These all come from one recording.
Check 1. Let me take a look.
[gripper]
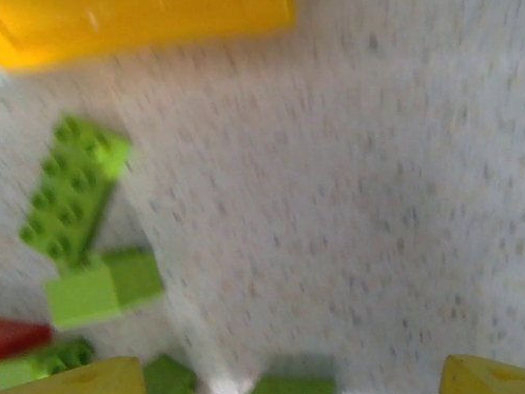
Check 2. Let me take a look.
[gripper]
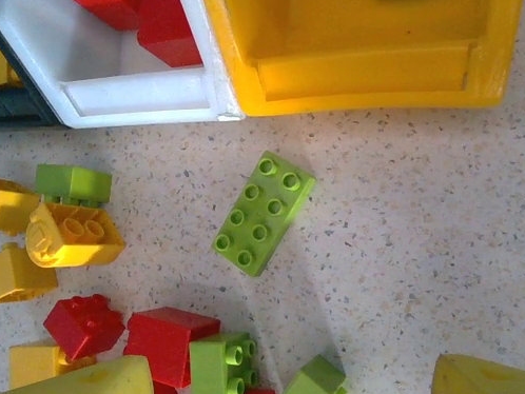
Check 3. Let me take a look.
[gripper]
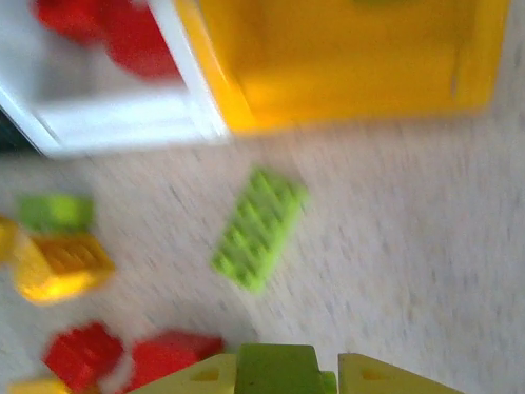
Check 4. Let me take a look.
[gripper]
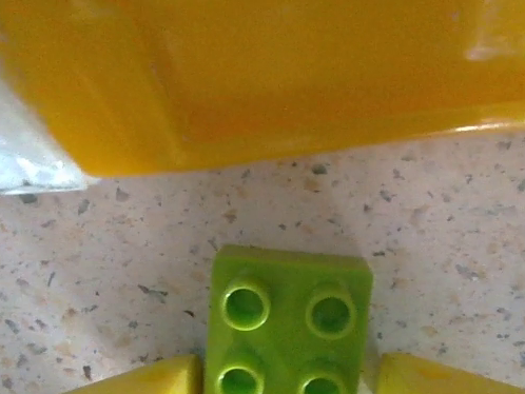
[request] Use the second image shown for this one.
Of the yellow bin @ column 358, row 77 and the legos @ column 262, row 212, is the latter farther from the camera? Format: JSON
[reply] {"result": true}
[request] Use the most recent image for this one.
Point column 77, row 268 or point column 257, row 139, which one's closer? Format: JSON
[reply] {"result": "point column 257, row 139"}
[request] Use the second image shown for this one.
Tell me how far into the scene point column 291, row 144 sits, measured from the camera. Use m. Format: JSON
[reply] {"result_m": 0.233}
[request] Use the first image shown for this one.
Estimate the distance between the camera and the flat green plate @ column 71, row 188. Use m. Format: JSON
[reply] {"result_m": 0.180}
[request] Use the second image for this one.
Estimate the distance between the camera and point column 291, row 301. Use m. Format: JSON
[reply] {"result_m": 0.221}
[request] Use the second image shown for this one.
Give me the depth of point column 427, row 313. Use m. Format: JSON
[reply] {"result_m": 0.193}
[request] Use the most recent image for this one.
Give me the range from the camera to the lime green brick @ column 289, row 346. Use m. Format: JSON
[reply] {"result_m": 0.077}
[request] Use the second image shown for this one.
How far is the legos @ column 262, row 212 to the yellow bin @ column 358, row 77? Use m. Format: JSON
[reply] {"result_m": 0.085}
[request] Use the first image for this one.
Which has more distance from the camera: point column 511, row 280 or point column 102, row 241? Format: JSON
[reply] {"result": "point column 102, row 241"}
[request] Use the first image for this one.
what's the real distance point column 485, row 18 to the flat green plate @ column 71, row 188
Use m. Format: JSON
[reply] {"result_m": 0.174}
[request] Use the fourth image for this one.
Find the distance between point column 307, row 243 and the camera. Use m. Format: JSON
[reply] {"result_m": 0.087}
